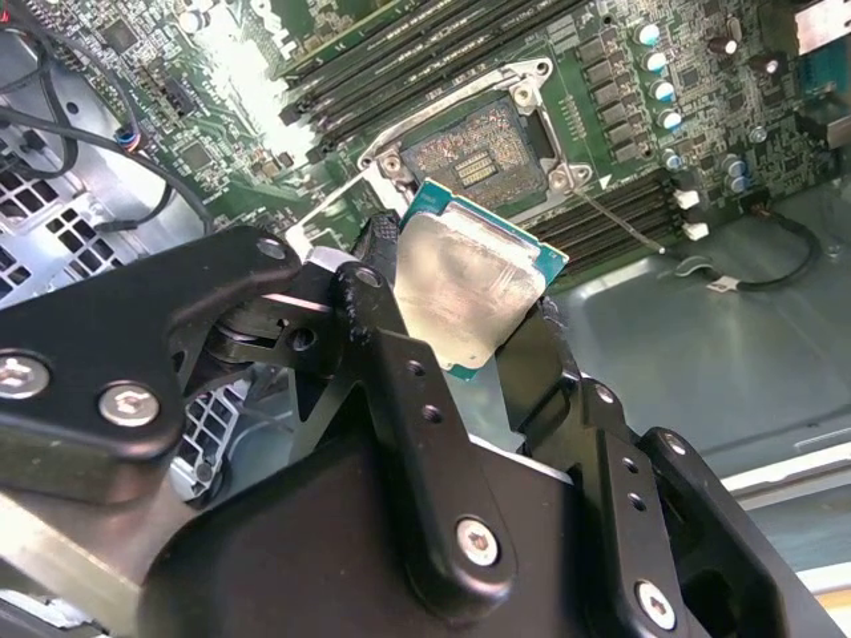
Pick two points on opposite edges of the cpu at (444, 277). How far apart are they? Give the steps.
Physical size ≈ 4.0 cm
Edges: (398, 251), (520, 320)
Size in the image = √((520 − 398)² + (320 − 251)²) = 140 px
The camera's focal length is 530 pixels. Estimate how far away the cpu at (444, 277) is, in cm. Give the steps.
Depth = focal length × physical size ÷ size in the image = 530 × 4.0 ÷ 140 = 15.1 cm
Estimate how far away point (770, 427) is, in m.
0.191
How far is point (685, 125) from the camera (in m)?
0.252
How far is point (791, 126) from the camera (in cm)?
25.1
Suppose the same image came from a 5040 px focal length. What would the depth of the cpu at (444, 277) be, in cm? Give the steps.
Depth = focal length × physical size ÷ size in the image = 5040 × 4.0 ÷ 140 = 144.0 cm
